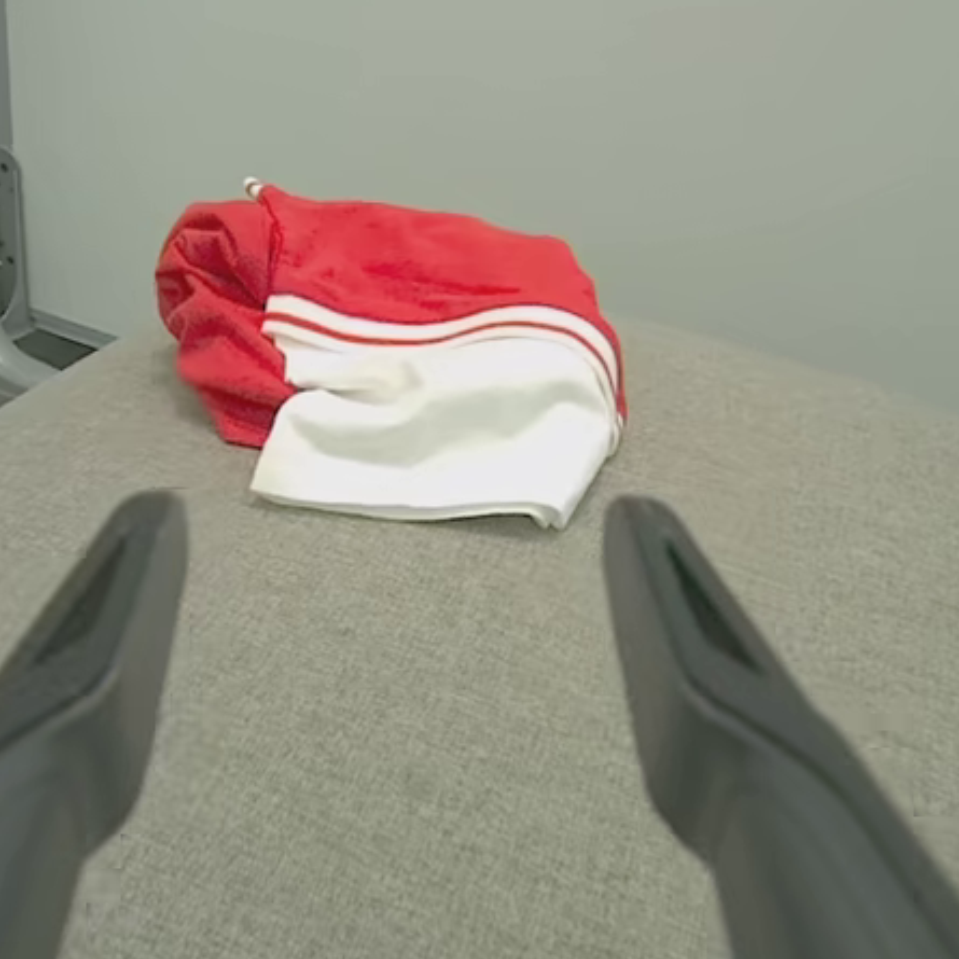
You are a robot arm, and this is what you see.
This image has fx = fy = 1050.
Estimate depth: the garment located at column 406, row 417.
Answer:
The camera is 0.338 meters from the garment located at column 406, row 417.
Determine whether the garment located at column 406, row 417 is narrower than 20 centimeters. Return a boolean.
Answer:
true
